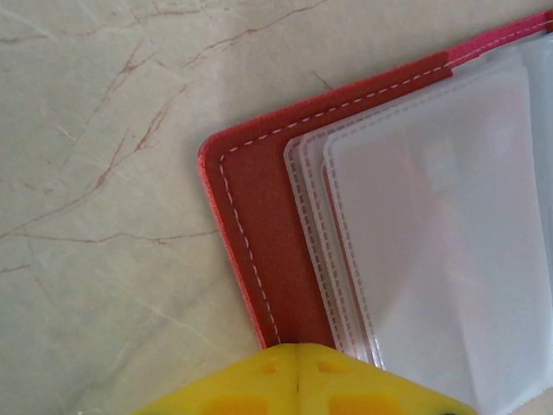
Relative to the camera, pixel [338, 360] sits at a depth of 8.1 centimeters.
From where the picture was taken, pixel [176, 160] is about 7.7 centimeters away.
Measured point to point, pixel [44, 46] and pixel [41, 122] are 1.1 centimeters apart.
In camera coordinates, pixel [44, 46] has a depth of 6.5 centimeters.
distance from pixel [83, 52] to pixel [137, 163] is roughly 1.8 centimeters
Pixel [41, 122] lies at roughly 6.7 centimeters from the camera.
